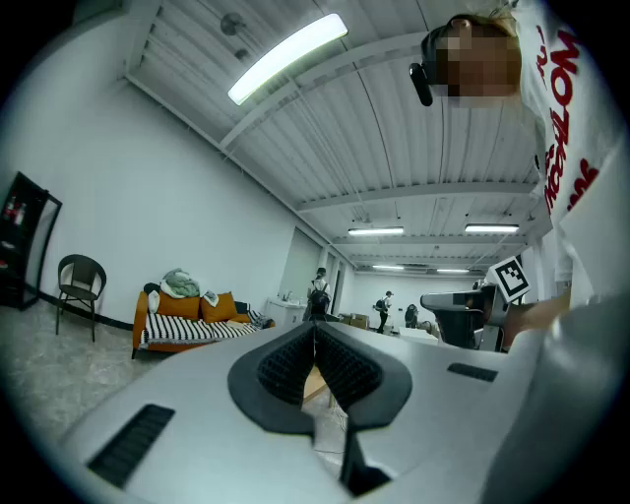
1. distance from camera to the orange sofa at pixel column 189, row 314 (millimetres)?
roughly 1453 millimetres
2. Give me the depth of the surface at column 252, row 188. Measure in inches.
roughly 102.6 inches
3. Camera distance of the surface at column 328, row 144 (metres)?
roughly 1.842 metres
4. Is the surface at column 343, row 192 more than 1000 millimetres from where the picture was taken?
yes
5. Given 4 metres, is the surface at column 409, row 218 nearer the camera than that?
yes
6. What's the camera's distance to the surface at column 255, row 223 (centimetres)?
roughly 269.6 centimetres
